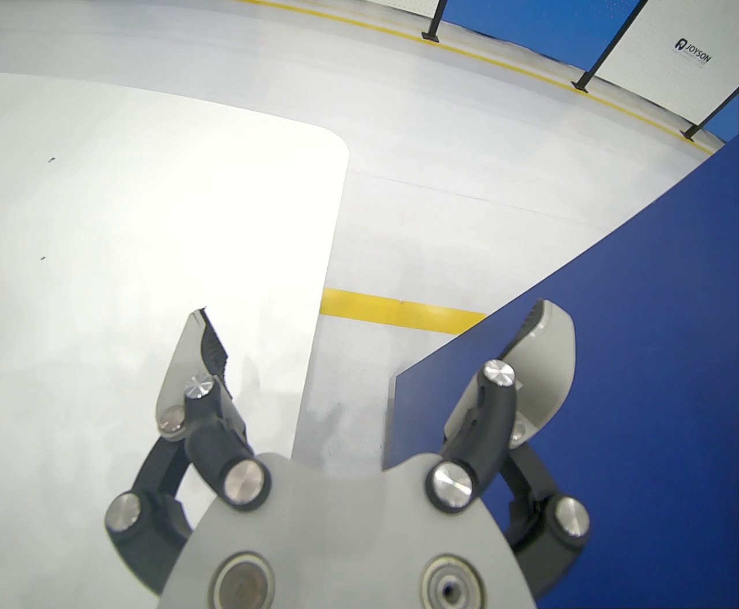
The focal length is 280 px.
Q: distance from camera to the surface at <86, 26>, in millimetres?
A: 1456 millimetres.
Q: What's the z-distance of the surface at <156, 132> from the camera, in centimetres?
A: 29.9 centimetres.
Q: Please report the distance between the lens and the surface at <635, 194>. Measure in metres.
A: 1.675 metres.
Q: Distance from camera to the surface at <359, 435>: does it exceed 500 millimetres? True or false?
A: True.
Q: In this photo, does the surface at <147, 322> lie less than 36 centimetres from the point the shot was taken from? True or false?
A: True.
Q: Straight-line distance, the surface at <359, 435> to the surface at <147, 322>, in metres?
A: 0.724 metres.
